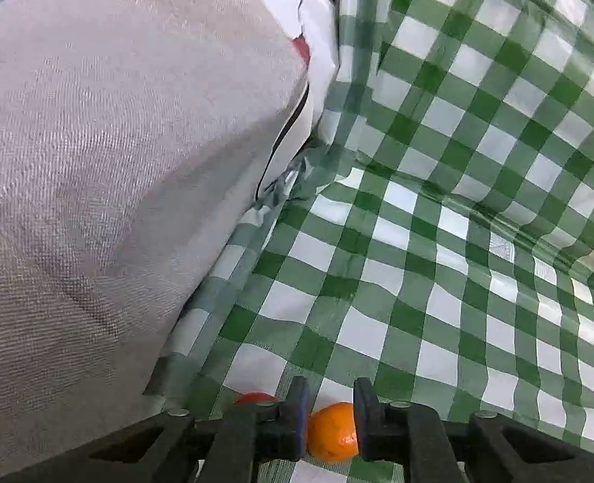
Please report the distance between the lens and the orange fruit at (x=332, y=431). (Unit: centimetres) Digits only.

19.0

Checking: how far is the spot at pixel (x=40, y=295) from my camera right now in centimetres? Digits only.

10.1

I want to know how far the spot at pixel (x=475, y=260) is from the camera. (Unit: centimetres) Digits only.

35.9

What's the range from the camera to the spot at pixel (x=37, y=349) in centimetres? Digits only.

9.8

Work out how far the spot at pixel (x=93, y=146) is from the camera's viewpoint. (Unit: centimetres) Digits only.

12.0

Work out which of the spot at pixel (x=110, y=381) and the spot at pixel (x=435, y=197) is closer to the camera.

spot at pixel (x=110, y=381)

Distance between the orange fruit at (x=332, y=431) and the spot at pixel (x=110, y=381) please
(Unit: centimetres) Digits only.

11.8

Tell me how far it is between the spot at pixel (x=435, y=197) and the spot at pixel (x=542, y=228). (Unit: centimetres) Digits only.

12.9

